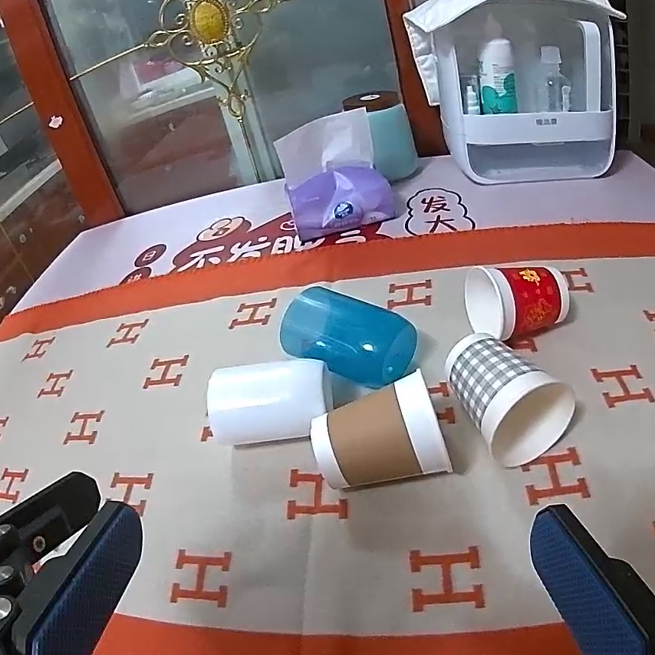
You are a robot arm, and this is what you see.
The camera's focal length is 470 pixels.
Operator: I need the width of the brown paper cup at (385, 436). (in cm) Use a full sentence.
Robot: The breadth of the brown paper cup at (385, 436) is about 6.1 centimetres.
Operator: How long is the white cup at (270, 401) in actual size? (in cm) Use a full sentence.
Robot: The estimated length of the white cup at (270, 401) is 10.0 centimetres.
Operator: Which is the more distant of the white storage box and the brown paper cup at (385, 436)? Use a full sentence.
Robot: Depth comparison of the white storage box and the brown paper cup at (385, 436): the farther is the white storage box.
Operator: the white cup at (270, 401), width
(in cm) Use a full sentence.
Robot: The physical width of the white cup at (270, 401) comes out to 6.4 centimetres.
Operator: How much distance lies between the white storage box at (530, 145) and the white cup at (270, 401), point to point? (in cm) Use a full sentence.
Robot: From the white storage box at (530, 145) to the white cup at (270, 401) it is 55.7 centimetres.
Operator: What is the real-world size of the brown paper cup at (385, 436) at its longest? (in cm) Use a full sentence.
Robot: Along its longest axis, the brown paper cup at (385, 436) measures 8.6 centimetres.
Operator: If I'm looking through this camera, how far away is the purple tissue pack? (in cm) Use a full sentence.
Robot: From the lens, the purple tissue pack is about 59.7 centimetres away.
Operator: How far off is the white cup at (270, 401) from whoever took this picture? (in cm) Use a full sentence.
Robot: The white cup at (270, 401) has a depth from the camera of 36.5 centimetres.
